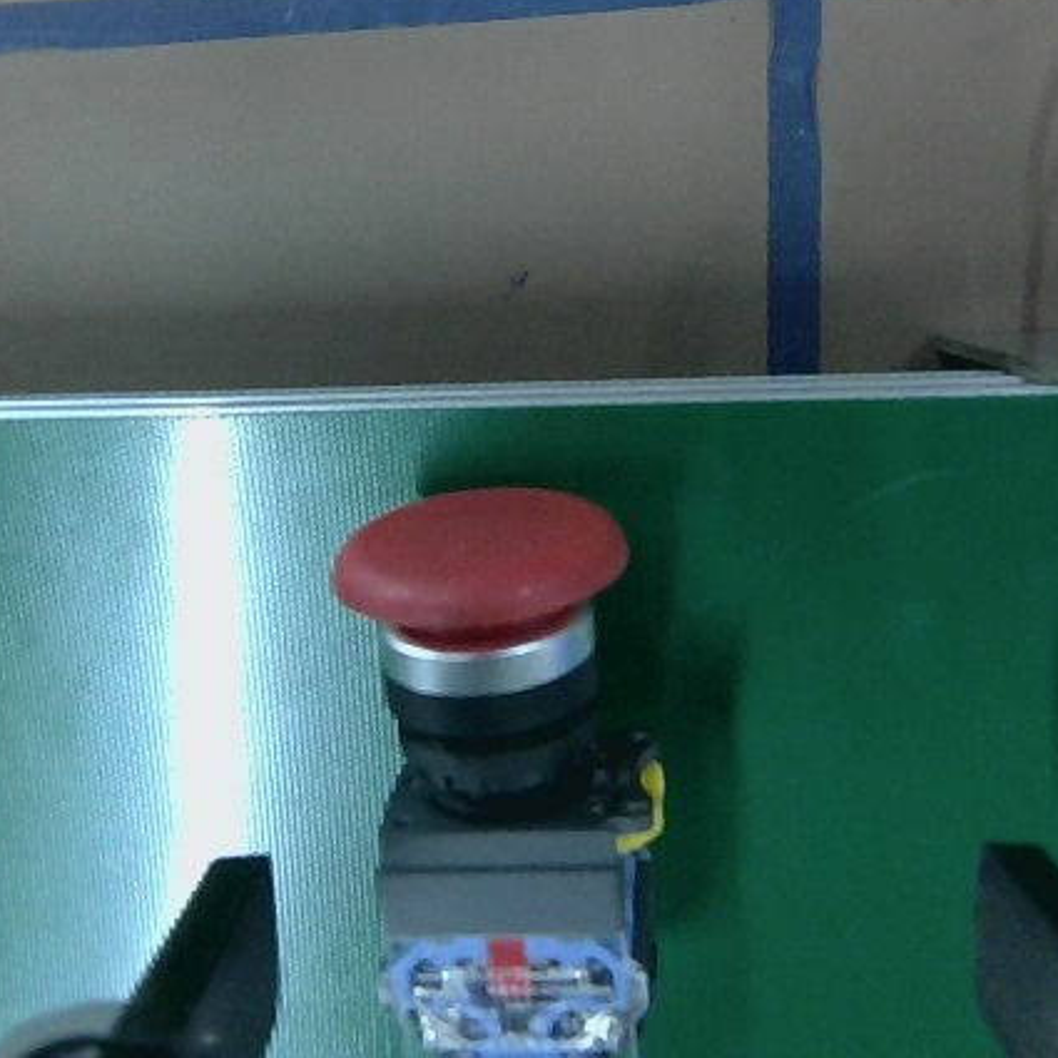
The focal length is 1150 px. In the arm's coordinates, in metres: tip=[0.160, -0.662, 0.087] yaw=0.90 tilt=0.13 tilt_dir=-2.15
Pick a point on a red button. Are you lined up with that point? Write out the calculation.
Red button: pixel (481, 566)
Spot straight below the gripper: (620, 885)
Gap right in the picture ≈ -0.017 m
Gap up in the picture ≈ 0.046 m
Picture right, in the arm's axes = (cos(yaw), sin(yaw)) = (cos(0.90), sin(0.90)) = (0.622, 0.783)
Picture up, in the arm's axes = (-sin(yaw), cos(yaw)) = (-0.783, 0.622)
Move = gap right × picture right + gap up × picture up = -0.017 × (0.622, 0.783) + 0.046 × (-0.783, 0.622) = (-0.047, 0.015) m
Goal = tip + move = (0.160, -0.662) + (-0.047, 0.015) = (0.113, -0.647) m
Length of the move = √((-0.047)² + 0.015²) = 0.049 m
Lined up (within 0.02 m)? 0.049 ≥ 0.02, so no
